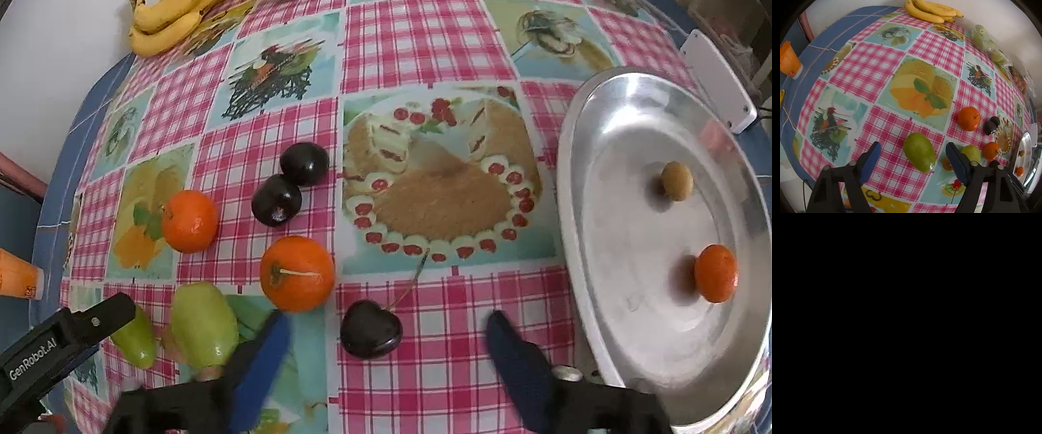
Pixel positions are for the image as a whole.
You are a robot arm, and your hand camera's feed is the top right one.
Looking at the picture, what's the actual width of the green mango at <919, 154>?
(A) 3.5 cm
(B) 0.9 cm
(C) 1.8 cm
A

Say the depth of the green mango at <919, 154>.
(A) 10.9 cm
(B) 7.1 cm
A

